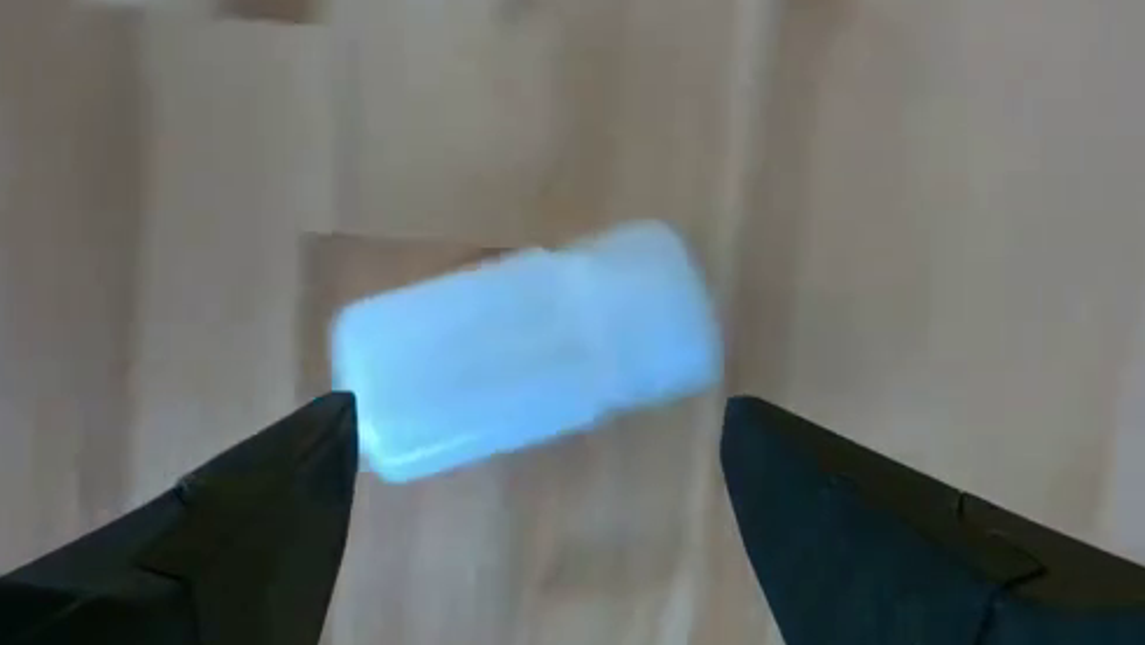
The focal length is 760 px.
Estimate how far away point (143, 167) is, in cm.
15.3
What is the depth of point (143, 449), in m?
0.161
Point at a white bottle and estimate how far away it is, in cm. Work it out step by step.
Location: (494, 356)
Endpoints: (497, 260), (553, 439)
Span in the image = √((553 − 497)² + (439 − 260)²) = 188 px
True span ≈ 3.7 cm
Depth = focal length × true span / span in the image = 760 × 3.7 / 188 = 15.0 cm
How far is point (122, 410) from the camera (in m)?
0.159
